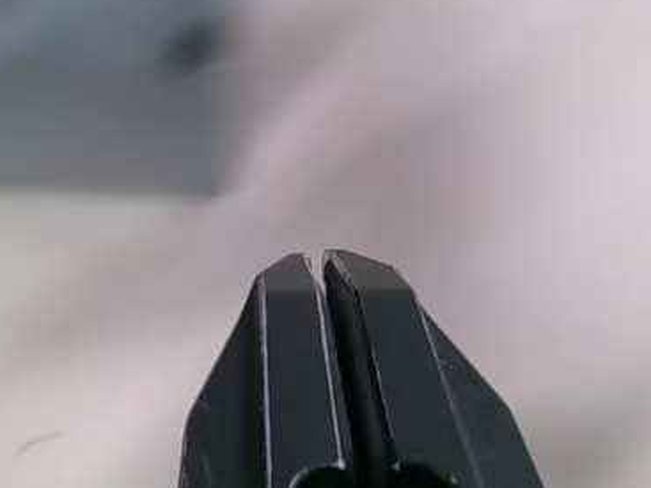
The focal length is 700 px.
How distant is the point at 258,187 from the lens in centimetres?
14.0

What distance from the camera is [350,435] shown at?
0.212ft

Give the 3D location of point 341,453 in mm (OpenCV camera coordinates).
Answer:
(1, 18, 62)

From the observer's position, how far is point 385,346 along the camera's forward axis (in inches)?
2.83

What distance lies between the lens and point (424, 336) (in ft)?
0.244

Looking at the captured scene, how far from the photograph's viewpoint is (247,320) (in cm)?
7.5

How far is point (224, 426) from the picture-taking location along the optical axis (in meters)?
0.065

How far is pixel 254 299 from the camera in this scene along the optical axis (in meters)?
0.078

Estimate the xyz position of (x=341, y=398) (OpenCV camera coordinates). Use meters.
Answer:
(0.001, 0.015, 0.067)

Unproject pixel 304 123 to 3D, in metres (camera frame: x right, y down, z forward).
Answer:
(-0.005, -0.025, 0.144)

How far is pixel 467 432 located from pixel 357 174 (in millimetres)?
84

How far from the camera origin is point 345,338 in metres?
0.076

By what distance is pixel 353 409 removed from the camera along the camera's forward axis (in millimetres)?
69
